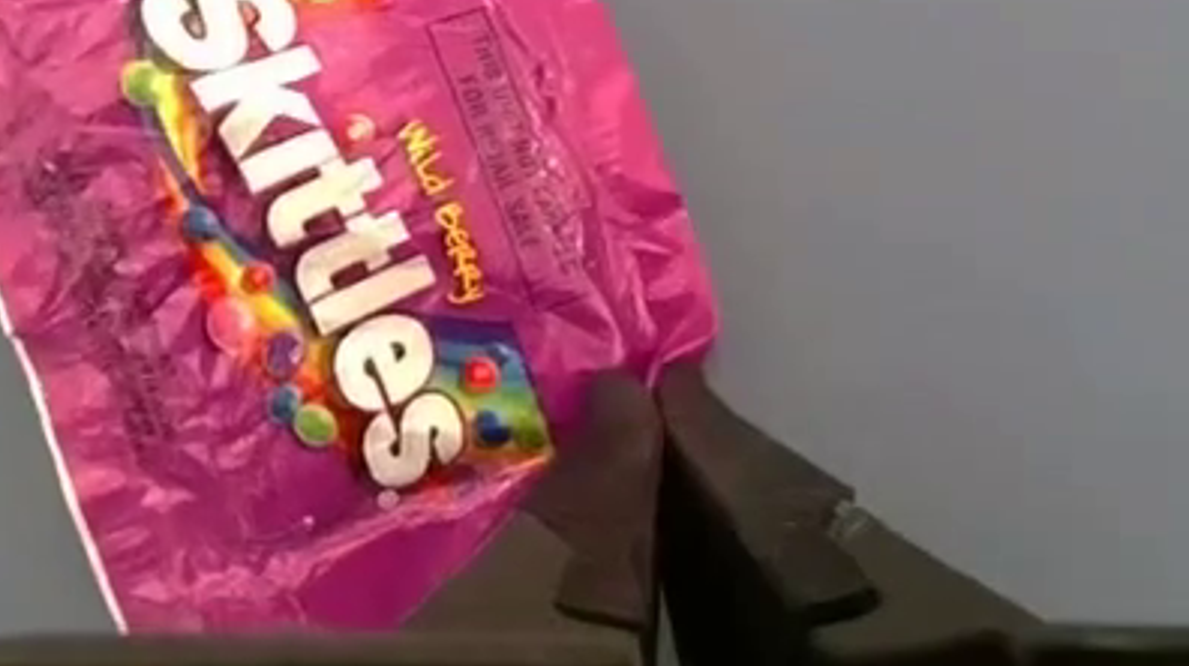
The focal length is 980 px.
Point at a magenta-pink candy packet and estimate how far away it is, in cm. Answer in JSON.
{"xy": [274, 88], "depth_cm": 10.8}
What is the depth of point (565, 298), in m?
0.107
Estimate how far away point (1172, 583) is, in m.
0.118
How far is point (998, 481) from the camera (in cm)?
12.0
